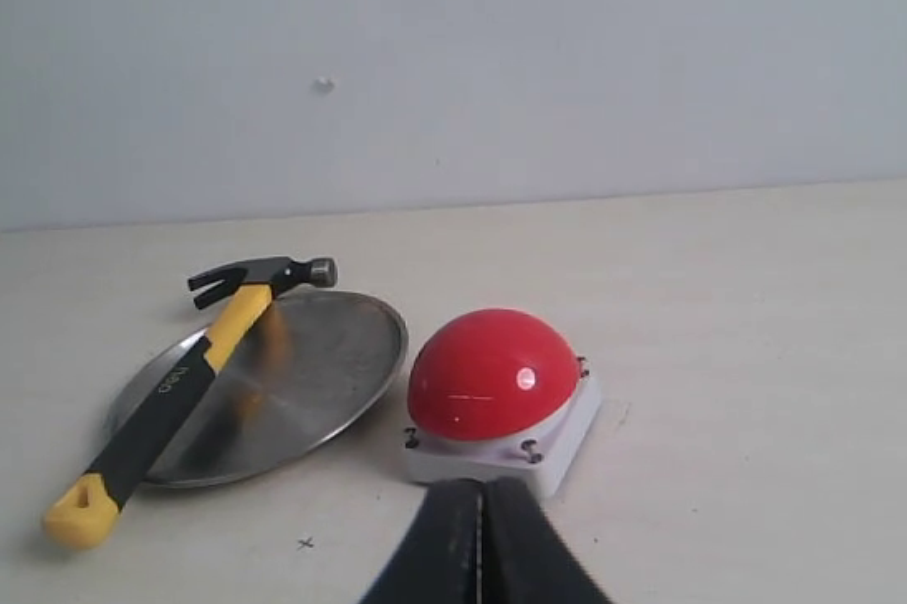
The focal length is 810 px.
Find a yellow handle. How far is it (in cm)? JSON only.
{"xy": [81, 518], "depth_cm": 42.9}
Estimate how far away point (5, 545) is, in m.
0.477
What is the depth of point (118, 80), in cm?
81.9
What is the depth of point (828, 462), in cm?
38.3
